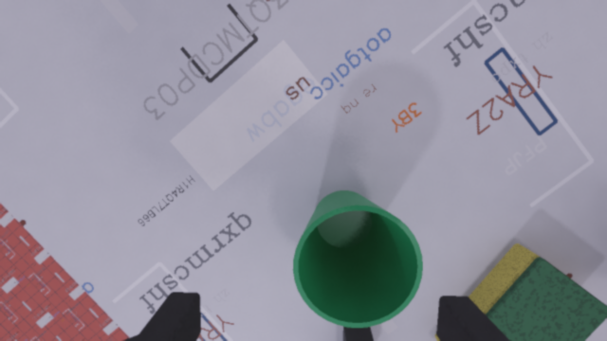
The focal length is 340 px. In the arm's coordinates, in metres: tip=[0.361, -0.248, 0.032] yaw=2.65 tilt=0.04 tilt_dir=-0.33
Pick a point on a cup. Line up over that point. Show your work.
Cup: pixel (357, 261)
Spot straight below the gripper: (317, 216)
Gap right in the picture ~ 0.031 m
Gap up in the picture ~ -0.040 m
Picture right, in the arm's axes = (cos(yaw), sin(yaw)) = (cos(2.65), sin(2.65)) = (-0.882, 0.472)
Picture up, in the arm's axes = (-sin(yaw), cos(yaw)) = (-0.472, -0.882)
Move = gap right * picture right + gap up * picture up = 0.031 * (-0.882, 0.472) + (-0.040) * (-0.472, -0.882) = (-0.008, 0.050) m
Target = tip + move = (0.361, -0.248) + (-0.008, 0.050) = (0.353, -0.198) m
Distance to move = sqrt((-0.008)**2 + 0.050**2) = 0.051 m
Already lined up (within 0.02 m)? 0.051 >= 0.02, so no
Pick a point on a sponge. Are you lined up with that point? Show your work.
Sponge: pixel (537, 300)
Spot straight below the gripper: (317, 216)
Gap right in the picture ~ 0.162 m
Gap up in the picture ~ -0.064 m
Picture right, in the arm's axes = (cos(yaw), sin(yaw)) = (cos(2.65), sin(2.65)) = (-0.882, 0.472)
Picture up, in the arm's axes = (-sin(yaw), cos(yaw)) = (-0.472, -0.882)
Move = gap right * picture right + gap up * picture up = 0.162 * (-0.882, 0.472) + (-0.064) * (-0.472, -0.882) = (-0.113, 0.133) m
Target = tip + move = (0.361, -0.248) + (-0.113, 0.133) = (0.248, -0.115) m
Distance to move = sqrt((-0.113)**2 + 0.133**2) = 0.175 m
Lined up (within 0.02 m)? 0.175 >= 0.02, so no
